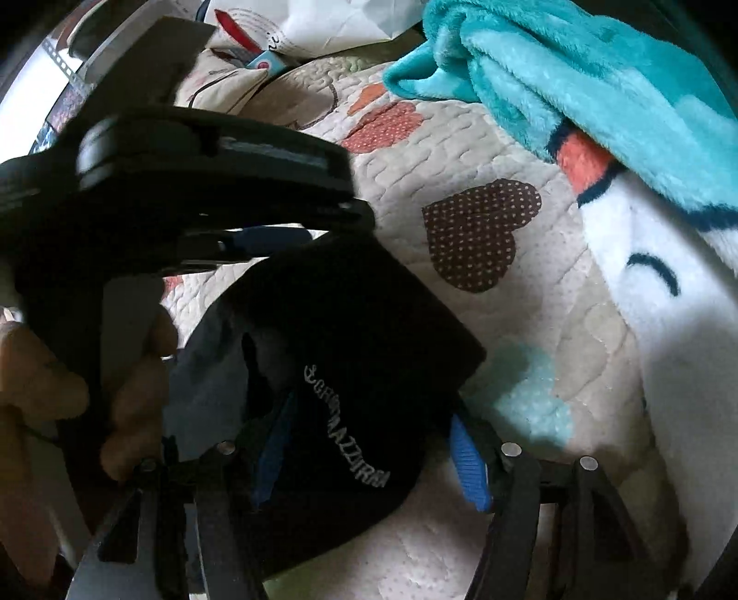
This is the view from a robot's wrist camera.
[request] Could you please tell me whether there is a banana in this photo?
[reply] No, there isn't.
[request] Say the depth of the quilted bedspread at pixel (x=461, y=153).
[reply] roughly 16.8 centimetres
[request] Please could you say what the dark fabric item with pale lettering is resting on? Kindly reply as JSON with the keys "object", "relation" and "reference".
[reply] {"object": "dark fabric item with pale lettering", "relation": "on", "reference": "quilted cover with heart shapes"}
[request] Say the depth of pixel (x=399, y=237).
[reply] roughly 16.6 centimetres
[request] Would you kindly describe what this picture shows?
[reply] A hand holds a black gripper device over a dark cloth item with pale lettering, which lies on a quilted cover with heart shapes, with a fluffy turquoise and white blanket to the right.
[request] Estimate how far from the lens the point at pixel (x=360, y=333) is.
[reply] roughly 12.4 centimetres
